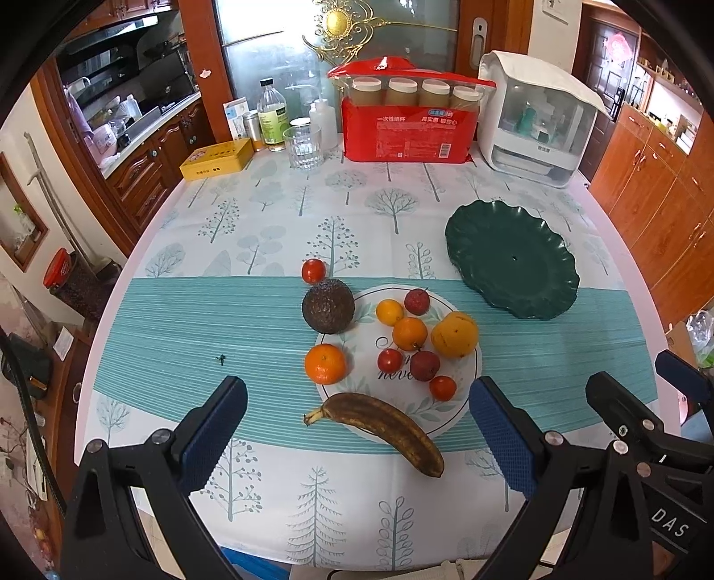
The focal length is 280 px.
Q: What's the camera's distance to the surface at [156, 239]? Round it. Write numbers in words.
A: forty-six centimetres
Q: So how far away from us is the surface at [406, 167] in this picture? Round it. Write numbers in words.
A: fifty-four centimetres
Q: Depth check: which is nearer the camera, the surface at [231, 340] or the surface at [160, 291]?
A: the surface at [231, 340]
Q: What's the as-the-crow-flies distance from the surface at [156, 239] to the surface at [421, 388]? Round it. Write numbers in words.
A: fifty-eight centimetres
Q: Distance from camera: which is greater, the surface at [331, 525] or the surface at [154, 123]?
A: the surface at [154, 123]
